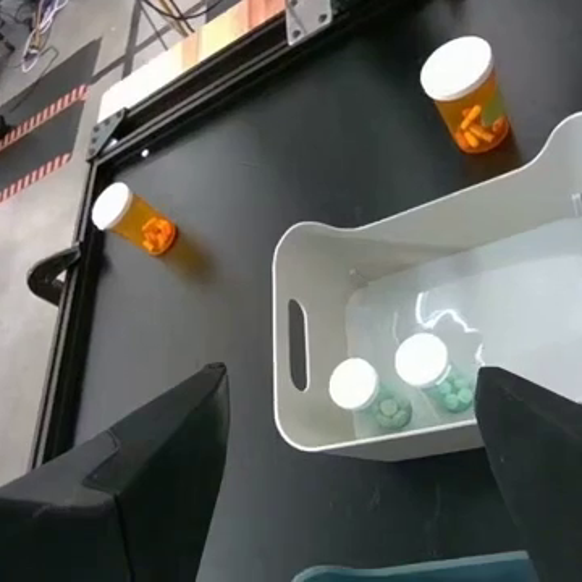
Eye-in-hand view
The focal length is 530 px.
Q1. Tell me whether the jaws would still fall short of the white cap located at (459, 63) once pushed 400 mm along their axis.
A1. no

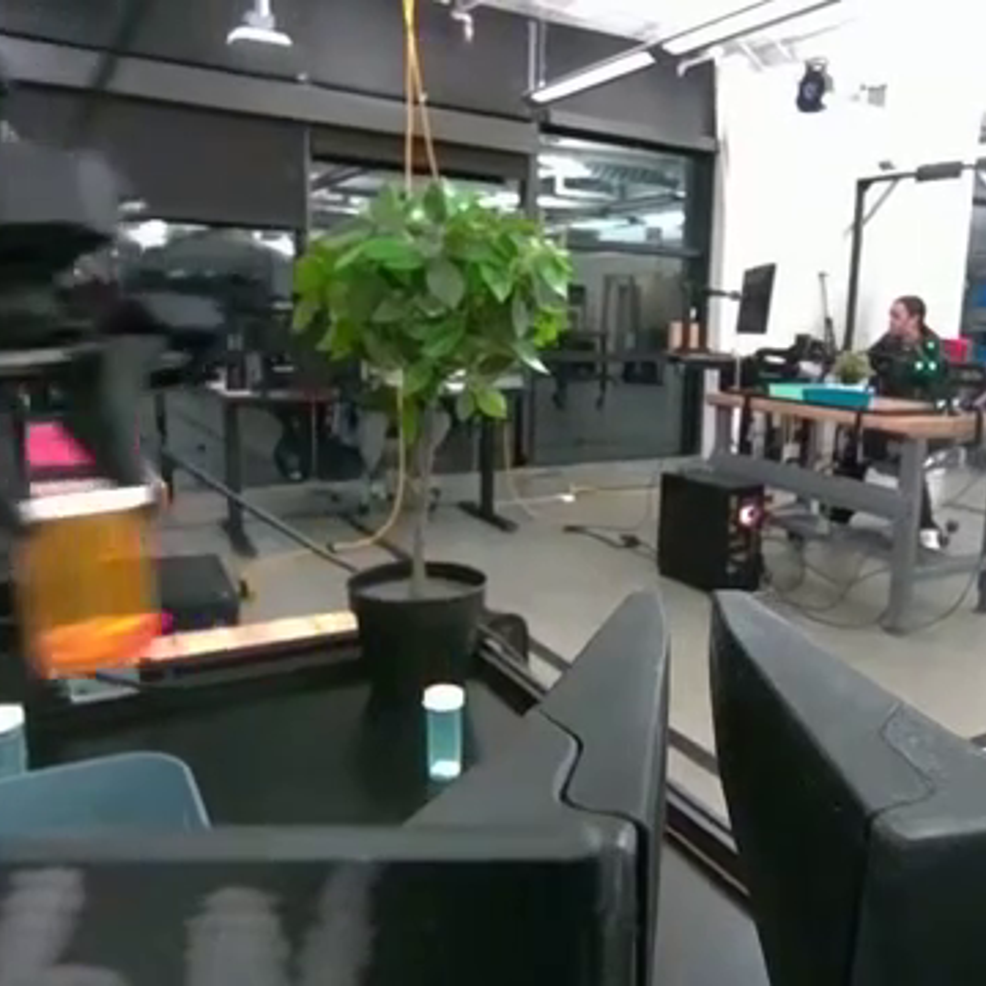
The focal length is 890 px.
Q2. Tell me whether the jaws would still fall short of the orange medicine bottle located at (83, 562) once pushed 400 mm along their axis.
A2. no

